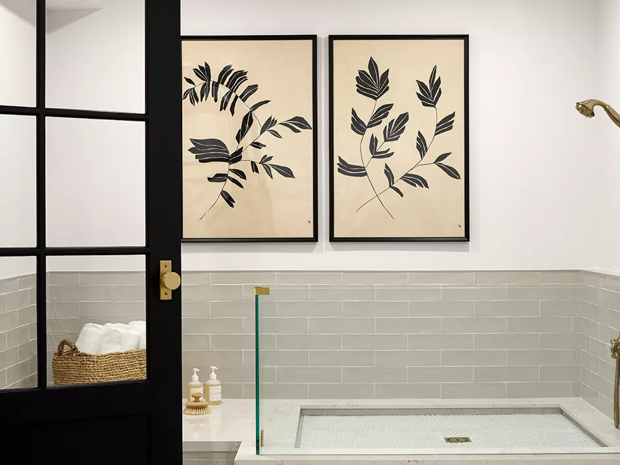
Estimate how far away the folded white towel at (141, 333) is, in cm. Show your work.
Edge pixels: (137, 320), (137, 348)
Real size parallel to the image plane ≈ 9.8 cm
Size in the image = 348 - 320 = 28 px
Focal length ≈ 740 px
Distance = focal length × real size / size in the image = 740 × 9.8 / 28 = 259.0 cm
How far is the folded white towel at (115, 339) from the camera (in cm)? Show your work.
Edge pixels: (98, 341), (139, 341)
Real size parallel to the image plane ≈ 14.2 cm
Size in the image = 139 - 98 = 41 px
Distance = focal length × real size / size in the image = 740 × 14.2 / 41 = 256.3 cm
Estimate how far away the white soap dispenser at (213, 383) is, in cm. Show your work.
Edge pixels: (212, 366), (213, 405)
Real size parallel to the image plane ≈ 19.4 cm
Size in the image = √((213 - 212)² + (405 - 366)²) = 39 px
Distance = focal length × real size / size in the image = 740 × 19.4 / 39 = 368.1 cm
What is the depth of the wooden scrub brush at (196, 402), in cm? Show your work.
Edge pixels: (183, 411), (210, 411)
Real size parallel to the image plane ≈ 12.9 cm
Size in the image = 210 - 183 = 27 px
Distance = focal length × real size / size in the image = 740 × 12.9 / 27 = 353.6 cm
